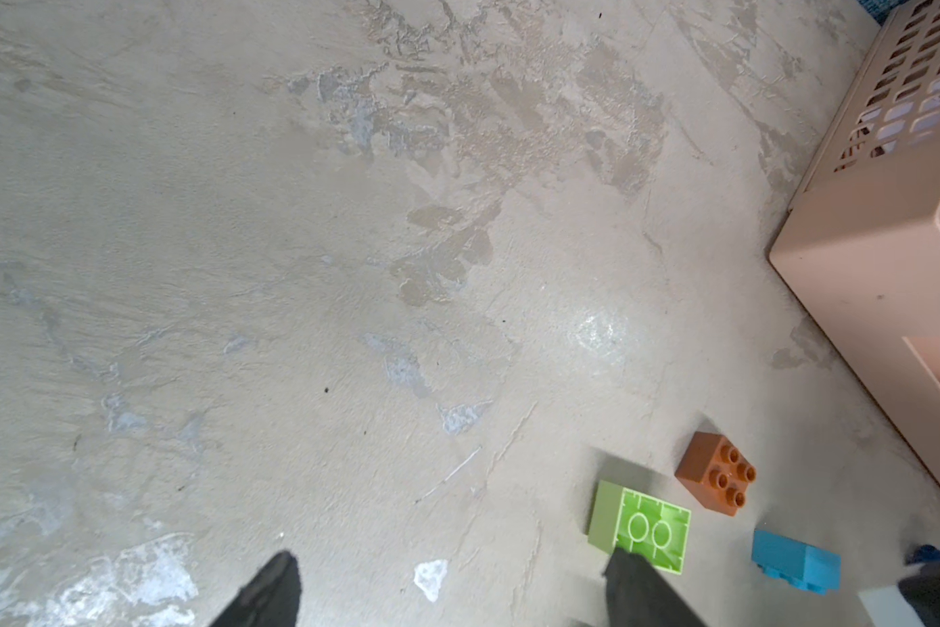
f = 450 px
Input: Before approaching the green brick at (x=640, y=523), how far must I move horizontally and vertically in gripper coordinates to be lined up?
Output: 90 mm to the right / 104 mm down.
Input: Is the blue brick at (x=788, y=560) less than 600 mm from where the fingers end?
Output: Yes.
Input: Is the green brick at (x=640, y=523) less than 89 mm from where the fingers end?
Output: No.
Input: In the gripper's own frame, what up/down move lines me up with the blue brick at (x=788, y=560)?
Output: 148 mm down.
